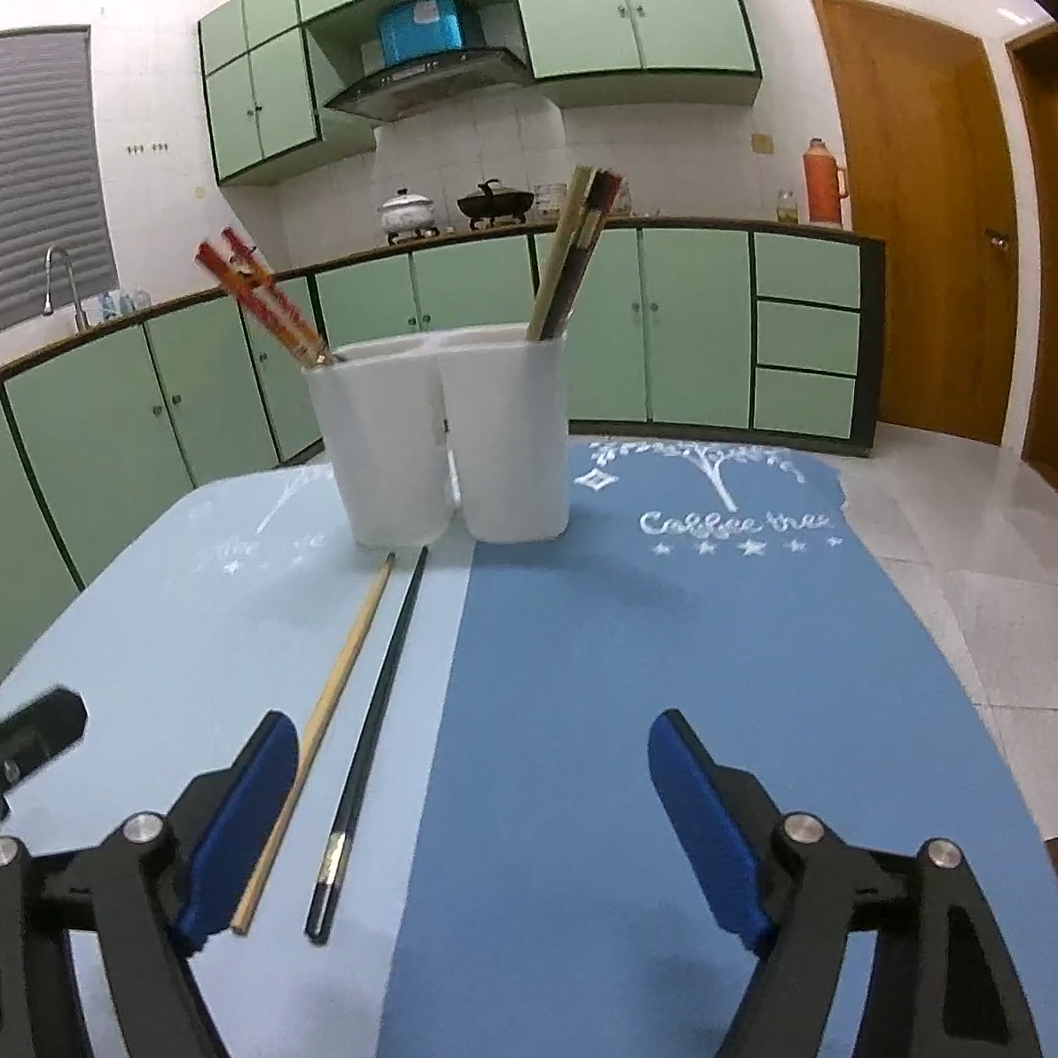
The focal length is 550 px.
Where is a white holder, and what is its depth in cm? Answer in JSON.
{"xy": [505, 386], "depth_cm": 27.3}
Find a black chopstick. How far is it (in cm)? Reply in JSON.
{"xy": [341, 834], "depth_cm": 17.3}
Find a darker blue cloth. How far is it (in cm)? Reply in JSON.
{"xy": [568, 983], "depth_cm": 12.3}
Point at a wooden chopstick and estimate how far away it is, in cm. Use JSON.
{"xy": [347, 658], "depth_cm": 25.4}
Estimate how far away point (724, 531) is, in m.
0.309
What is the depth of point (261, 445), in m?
1.836
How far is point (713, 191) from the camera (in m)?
1.601
